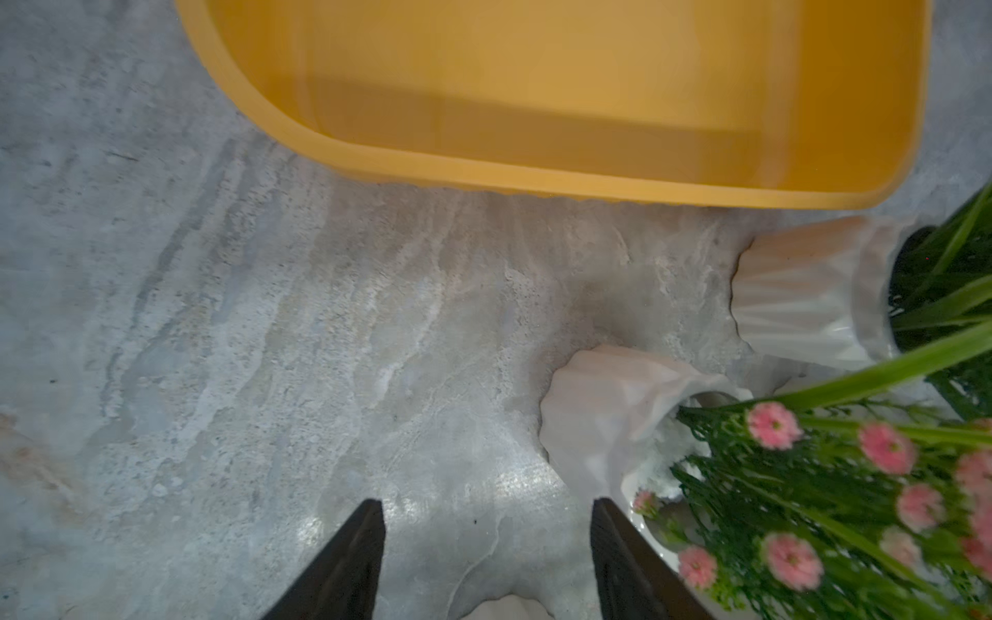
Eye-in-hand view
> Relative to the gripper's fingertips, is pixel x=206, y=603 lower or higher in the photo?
lower
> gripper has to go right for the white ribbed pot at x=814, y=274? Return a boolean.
true
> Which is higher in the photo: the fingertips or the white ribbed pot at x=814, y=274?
the white ribbed pot at x=814, y=274
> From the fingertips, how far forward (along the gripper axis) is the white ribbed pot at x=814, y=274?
about 132 mm
